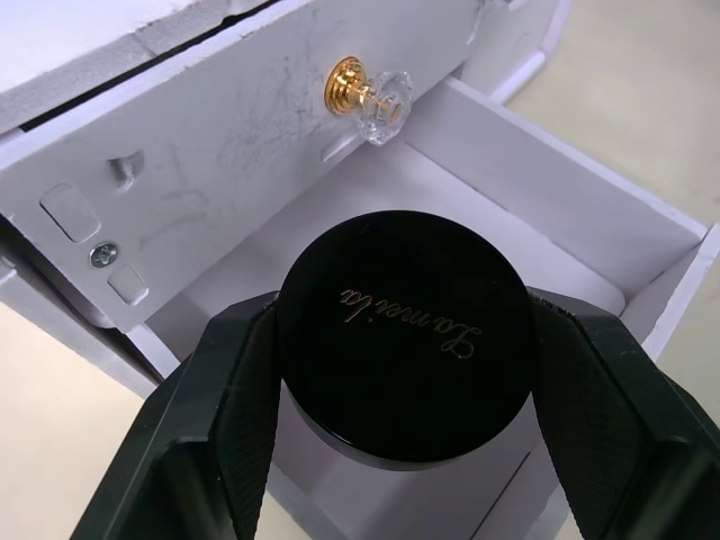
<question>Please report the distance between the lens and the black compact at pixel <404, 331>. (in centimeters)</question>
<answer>The depth is 8.3 cm.</answer>
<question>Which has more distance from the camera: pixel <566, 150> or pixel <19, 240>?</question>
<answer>I'd go with pixel <566, 150>.</answer>
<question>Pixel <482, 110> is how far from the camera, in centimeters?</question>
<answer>Close to 16.3 cm.</answer>
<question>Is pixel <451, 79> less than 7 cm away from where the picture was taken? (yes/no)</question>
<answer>no</answer>
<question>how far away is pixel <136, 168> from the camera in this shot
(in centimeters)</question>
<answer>Roughly 7.5 cm from the viewpoint.</answer>
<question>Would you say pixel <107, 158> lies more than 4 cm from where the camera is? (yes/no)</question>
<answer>yes</answer>
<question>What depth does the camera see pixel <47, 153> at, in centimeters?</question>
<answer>It's about 6.3 cm away.</answer>
